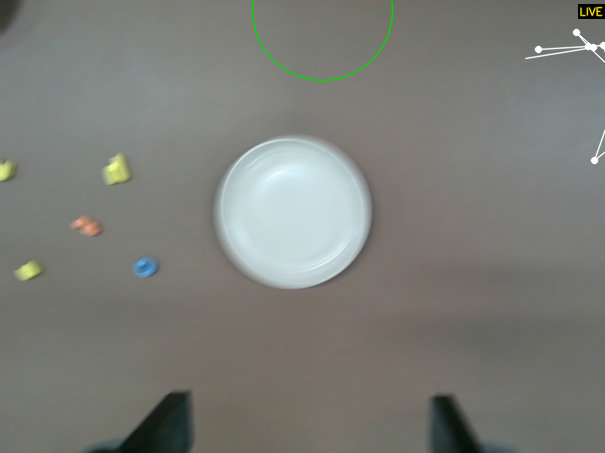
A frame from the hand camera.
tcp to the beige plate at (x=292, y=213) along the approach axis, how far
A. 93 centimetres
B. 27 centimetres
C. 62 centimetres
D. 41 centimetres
D.

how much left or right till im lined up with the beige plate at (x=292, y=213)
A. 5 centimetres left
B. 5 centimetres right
A.

